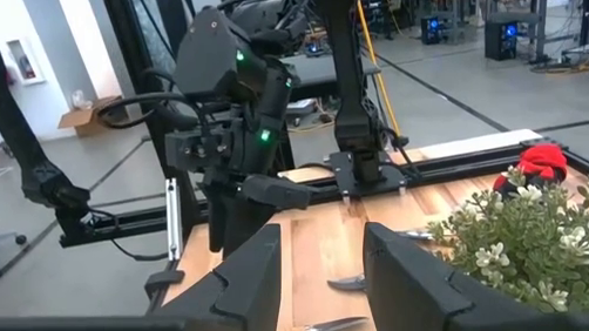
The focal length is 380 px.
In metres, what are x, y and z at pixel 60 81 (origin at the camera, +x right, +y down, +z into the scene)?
(-3.318, -1.187, 5.325)

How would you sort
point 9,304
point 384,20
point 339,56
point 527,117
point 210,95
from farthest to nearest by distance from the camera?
point 384,20 > point 527,117 > point 9,304 > point 339,56 > point 210,95

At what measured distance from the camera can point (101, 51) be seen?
18.818ft

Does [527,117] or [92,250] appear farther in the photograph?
[527,117]

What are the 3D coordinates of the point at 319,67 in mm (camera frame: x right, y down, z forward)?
(85, -331, 1299)

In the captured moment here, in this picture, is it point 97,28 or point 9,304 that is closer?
point 9,304

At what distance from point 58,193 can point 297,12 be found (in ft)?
1.944

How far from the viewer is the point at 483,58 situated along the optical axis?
5.255m

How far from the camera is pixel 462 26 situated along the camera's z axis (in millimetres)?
6193

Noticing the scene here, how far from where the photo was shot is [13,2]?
486.0cm

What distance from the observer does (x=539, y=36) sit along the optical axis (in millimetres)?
4490

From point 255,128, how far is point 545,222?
9.95 inches

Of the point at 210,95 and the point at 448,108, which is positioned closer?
the point at 210,95

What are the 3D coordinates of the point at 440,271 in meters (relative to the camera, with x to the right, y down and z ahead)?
(0.029, 0.021, 0.075)

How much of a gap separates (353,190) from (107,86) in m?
6.091

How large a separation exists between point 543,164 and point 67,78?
6194 mm

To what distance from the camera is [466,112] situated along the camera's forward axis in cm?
352.6

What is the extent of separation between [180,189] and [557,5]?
560.3cm

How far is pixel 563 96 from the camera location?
11.240ft

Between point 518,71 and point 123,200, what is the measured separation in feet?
14.524

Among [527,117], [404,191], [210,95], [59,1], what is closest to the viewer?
[210,95]

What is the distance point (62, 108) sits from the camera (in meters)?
5.450

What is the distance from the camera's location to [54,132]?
5.429 meters
